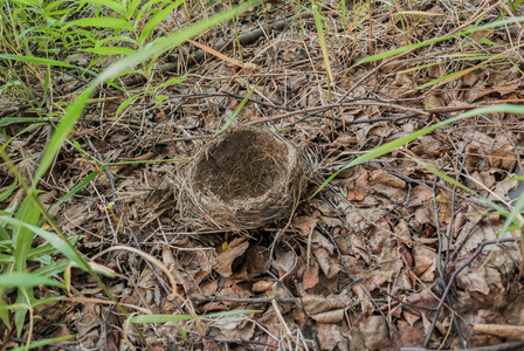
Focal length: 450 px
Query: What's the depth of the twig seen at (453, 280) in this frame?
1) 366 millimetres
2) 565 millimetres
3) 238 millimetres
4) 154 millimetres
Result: 1
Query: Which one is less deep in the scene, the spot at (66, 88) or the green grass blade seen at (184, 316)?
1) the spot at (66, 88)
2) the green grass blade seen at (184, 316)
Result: 2
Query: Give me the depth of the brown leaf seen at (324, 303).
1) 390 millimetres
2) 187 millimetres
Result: 1
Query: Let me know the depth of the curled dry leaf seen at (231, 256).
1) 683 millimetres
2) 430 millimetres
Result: 2
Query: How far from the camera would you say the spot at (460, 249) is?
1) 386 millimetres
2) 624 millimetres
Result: 1
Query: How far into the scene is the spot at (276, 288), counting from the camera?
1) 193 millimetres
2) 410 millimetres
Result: 2
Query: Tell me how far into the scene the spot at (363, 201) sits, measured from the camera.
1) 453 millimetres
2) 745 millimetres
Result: 1
